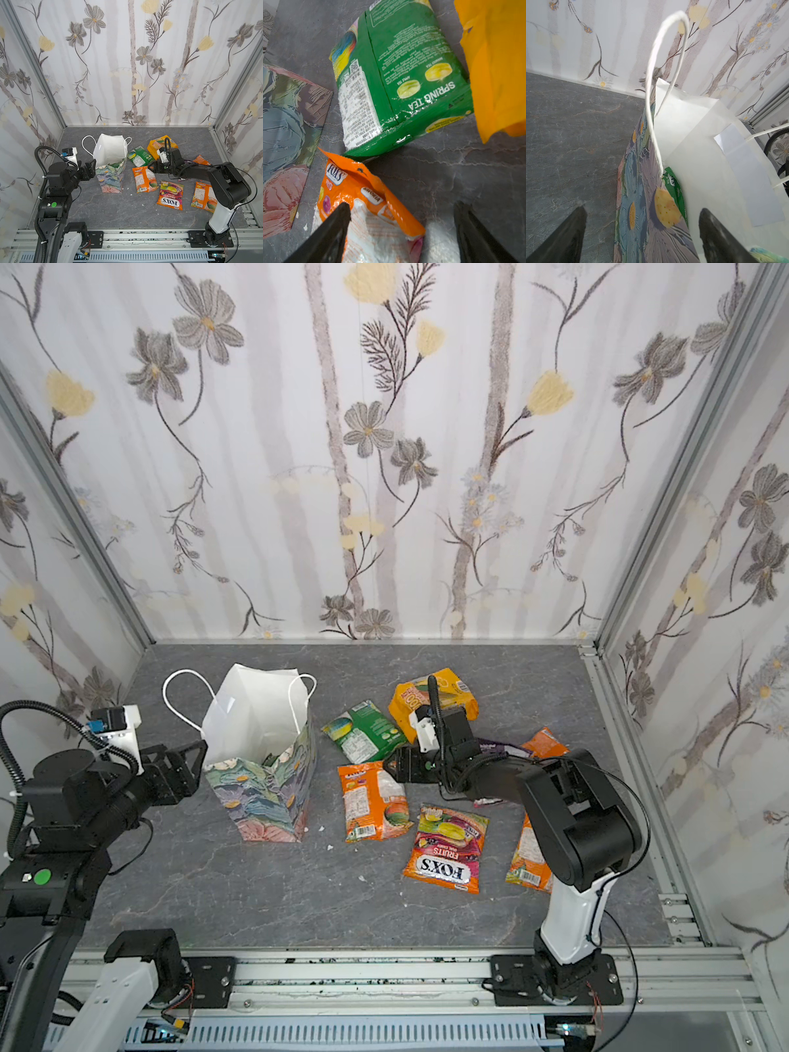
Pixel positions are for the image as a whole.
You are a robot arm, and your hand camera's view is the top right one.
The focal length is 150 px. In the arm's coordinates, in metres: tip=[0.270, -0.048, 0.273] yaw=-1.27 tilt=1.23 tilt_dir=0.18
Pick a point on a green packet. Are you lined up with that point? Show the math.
Green packet: at (675, 189)
Going straight down, the gripper lands at: (594, 254)
Gap right in the picture ≈ 0.141 m
Gap up in the picture ≈ 0.101 m
Picture right, in the arm's axes = (cos(yaw), sin(yaw)) = (cos(-1.27), sin(-1.27)) = (0.296, -0.955)
Picture up, in the arm's axes = (-sin(yaw), cos(yaw)) = (0.955, 0.296)
Move = gap right × picture right + gap up × picture up = 0.141 × (0.296, -0.955) + 0.101 × (0.955, 0.296) = (0.138, -0.105) m
Target = tip + move = (0.270, -0.048) + (0.138, -0.105) = (0.408, -0.153) m
Length of the move = √(0.138² + (-0.105)²) = 0.173 m
Lined up (within 0.02 m)? 0.173 ≥ 0.02, so no
